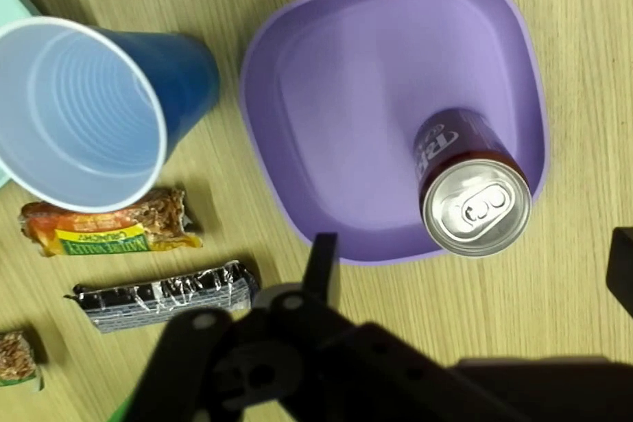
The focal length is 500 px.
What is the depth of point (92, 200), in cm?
25.5
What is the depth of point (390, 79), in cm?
33.4
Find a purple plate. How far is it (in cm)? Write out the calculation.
Location: (358, 123)
Endpoints: (261, 163), (536, 66)
Size in the image = sqrt((536 - 261)^2 + (163 - 66)^2) = 292 px
Real size: about 18.5 cm
Depth = focal length * real size / size in the image = 500 * 18.5 / 292 = 31.7 cm
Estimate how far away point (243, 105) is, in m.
0.315
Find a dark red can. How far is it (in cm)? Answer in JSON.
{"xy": [472, 183], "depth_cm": 23.9}
